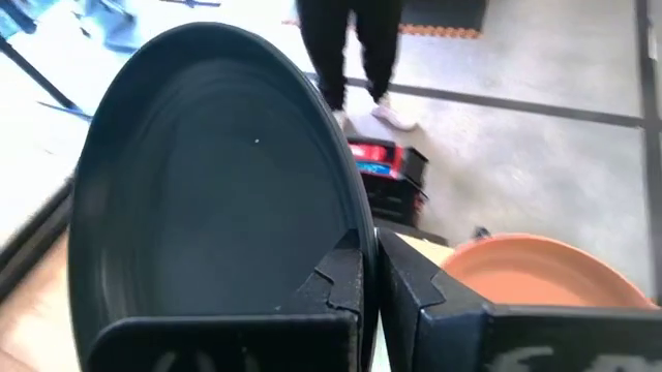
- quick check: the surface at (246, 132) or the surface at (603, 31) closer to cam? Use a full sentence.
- Of the two, the surface at (246, 132) and the surface at (603, 31), the one nearest the camera is the surface at (246, 132).
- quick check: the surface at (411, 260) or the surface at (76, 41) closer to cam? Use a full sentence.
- Of the two, the surface at (411, 260) and the surface at (76, 41), the one nearest the camera is the surface at (411, 260).
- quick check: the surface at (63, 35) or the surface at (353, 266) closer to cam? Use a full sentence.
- Of the two, the surface at (63, 35) and the surface at (353, 266), the one nearest the camera is the surface at (353, 266).
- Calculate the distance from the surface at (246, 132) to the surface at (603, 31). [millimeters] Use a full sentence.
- The segment joining the surface at (246, 132) and the surface at (603, 31) has a length of 2666 mm.
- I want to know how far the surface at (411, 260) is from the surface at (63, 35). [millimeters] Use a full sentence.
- The surface at (63, 35) lies at a distance from the surface at (411, 260) of about 4063 mm.
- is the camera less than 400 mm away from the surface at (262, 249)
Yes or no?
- yes
